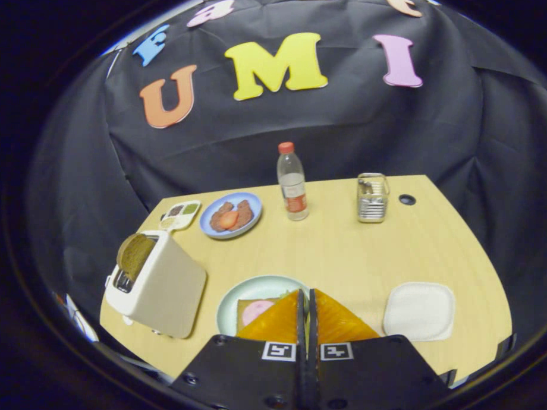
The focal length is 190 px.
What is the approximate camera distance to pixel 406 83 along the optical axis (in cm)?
44.4

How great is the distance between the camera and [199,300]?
353 mm

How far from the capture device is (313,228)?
471 millimetres

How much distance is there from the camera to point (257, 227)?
0.529m

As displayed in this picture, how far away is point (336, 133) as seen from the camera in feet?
2.176

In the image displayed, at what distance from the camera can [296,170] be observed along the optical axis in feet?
1.391

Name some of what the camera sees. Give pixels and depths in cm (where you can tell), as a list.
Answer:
- clear bottle [293, 182]
- metal container [371, 197]: 41.1 cm
- cream toaster [157, 285]
- wooden table [341, 252]: 38.4 cm
- small divided sauce tray [180, 214]: 65.1 cm
- brown bread slice [134, 255]

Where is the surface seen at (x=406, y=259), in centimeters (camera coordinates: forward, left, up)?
(31.5, -27.4, -13.3)

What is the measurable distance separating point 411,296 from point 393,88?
777mm

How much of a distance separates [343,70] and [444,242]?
71.6cm

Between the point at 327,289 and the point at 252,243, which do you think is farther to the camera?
the point at 252,243

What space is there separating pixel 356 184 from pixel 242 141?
482 mm

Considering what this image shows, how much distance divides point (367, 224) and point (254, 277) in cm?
30.4

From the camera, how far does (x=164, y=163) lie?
2.633 feet

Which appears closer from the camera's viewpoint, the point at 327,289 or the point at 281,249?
the point at 327,289

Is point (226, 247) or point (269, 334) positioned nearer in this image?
point (269, 334)

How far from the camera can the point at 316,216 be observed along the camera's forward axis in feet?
1.660

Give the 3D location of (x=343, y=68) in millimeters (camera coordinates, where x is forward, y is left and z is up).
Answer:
(483, -214, 575)
